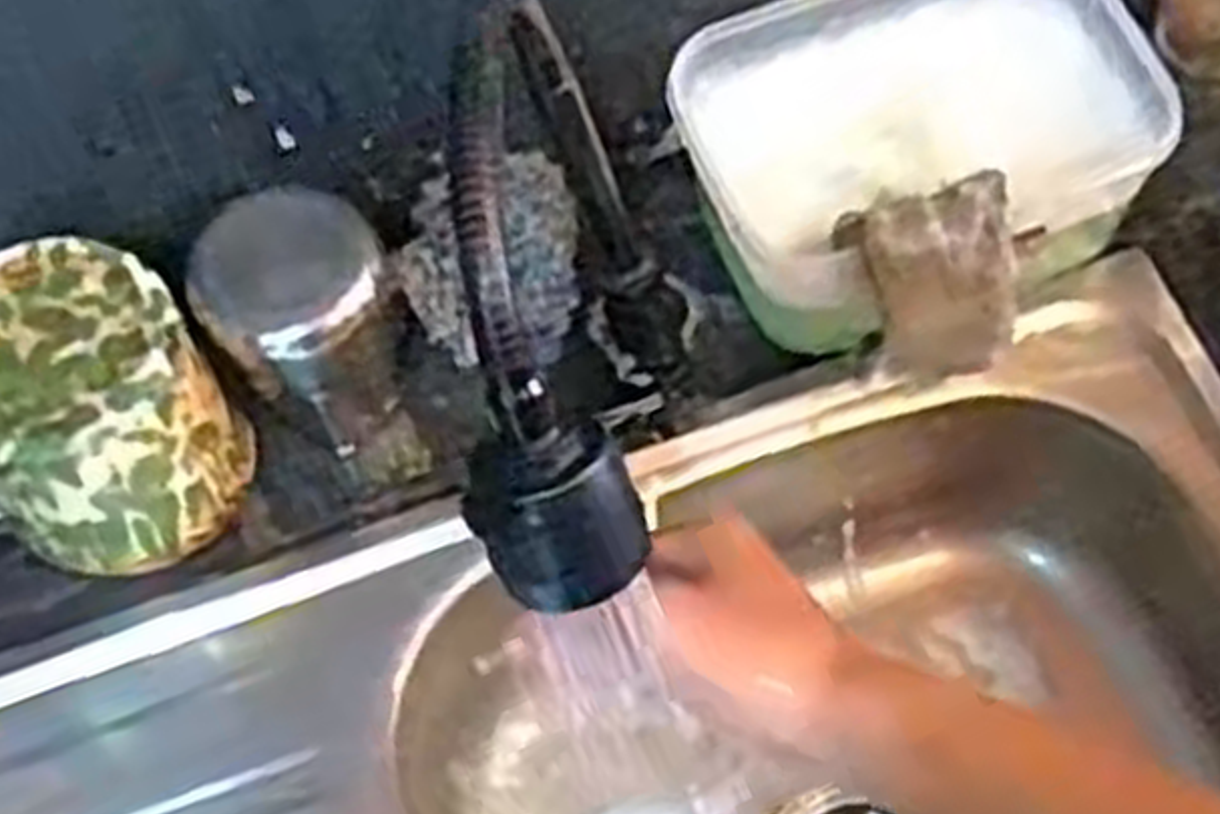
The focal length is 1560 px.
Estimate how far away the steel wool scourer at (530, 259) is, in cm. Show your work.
Opposite edges: (542, 152), (542, 360)
Actual size ≈ 9.1 cm
Size in pixels = 360 - 152 = 208 px
Depth = focal length · actual size / size in pixels = 1560 · 9.1 / 208 = 68.2 cm
